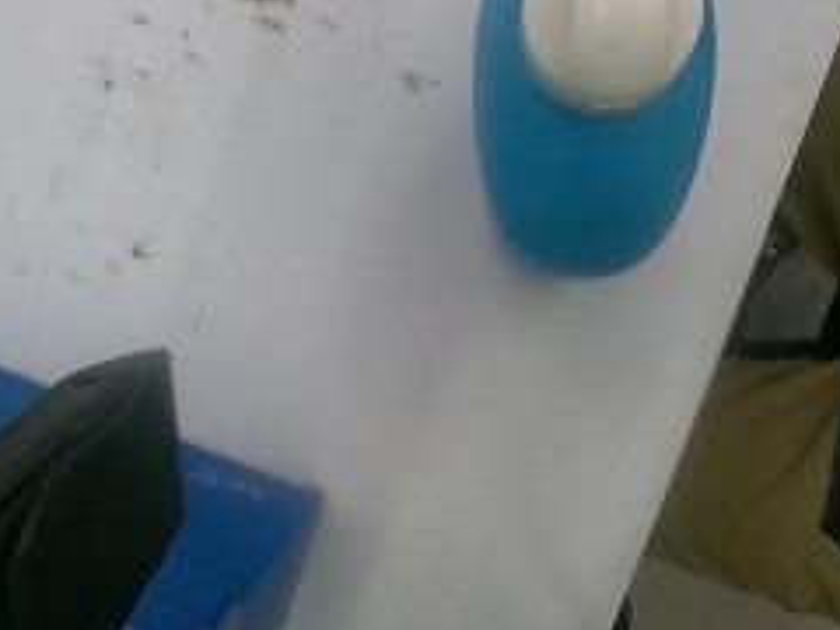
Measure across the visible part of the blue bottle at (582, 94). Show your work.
Real span ≈ 4.9 cm
Edges: (474, 94), (708, 94)
Span in the image = 708 − 474 = 234 px
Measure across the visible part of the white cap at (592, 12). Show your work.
Real span ≈ 3.1 cm
Edges: (526, 12), (701, 12)
Span in the image = 701 − 526 = 175 px
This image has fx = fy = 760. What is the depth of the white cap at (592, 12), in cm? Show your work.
Distance from the camera = focal length × real span ÷ span in the image = 760 × 3.1 ÷ 175 = 13.5 cm
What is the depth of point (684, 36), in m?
0.137
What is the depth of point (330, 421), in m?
0.342
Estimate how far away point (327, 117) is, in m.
0.332
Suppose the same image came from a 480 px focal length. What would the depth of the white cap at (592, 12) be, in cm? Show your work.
Distance from the camera = focal length × real span ÷ span in the image = 480 × 3.1 ÷ 175 = 8.5 cm
